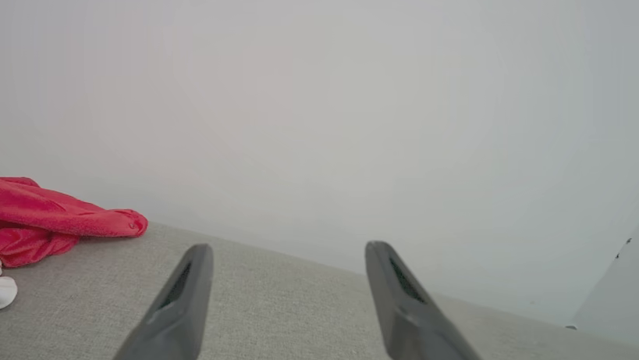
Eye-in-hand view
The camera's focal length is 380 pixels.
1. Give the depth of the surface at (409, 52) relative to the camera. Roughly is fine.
56 centimeters
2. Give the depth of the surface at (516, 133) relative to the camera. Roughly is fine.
63 centimeters
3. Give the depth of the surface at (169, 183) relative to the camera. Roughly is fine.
57 centimeters
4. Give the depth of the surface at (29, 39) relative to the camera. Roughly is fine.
48 centimeters
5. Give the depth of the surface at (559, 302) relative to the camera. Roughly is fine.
77 centimeters
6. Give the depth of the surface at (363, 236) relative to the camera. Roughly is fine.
65 centimeters
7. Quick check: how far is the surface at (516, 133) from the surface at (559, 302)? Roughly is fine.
38 centimeters
